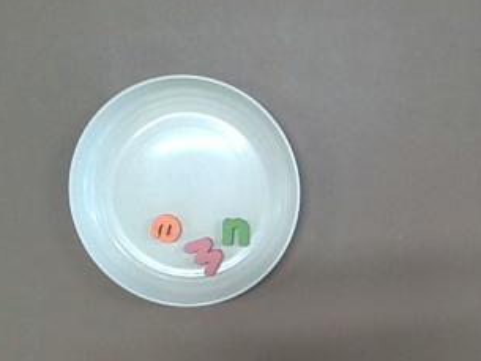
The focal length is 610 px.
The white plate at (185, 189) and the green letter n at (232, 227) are 2.1 in apart.
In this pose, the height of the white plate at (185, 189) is 0.7 in.
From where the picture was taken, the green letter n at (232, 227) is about 21.3 in away.
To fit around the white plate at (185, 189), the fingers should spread 7.7 in.
